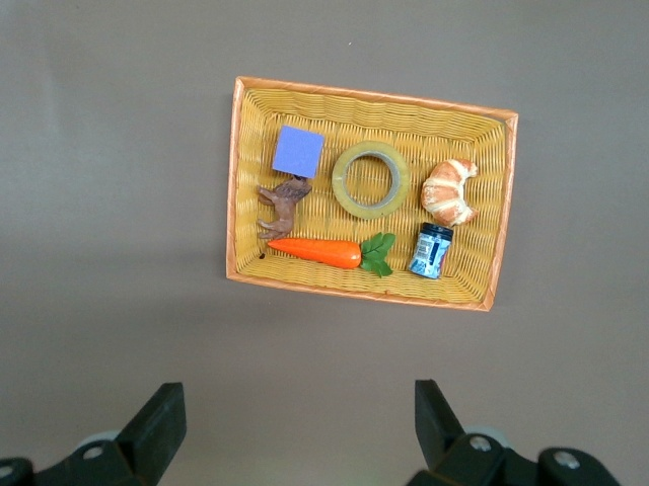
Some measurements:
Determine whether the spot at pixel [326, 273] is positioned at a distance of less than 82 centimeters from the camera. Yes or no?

yes

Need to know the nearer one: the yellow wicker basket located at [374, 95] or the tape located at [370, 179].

yellow wicker basket

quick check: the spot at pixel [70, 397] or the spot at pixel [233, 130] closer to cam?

spot at pixel [233, 130]

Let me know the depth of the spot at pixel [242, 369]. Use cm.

64.8

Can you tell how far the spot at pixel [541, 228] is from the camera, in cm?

62.3

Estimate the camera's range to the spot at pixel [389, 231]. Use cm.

62.2

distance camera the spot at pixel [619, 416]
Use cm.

66.4

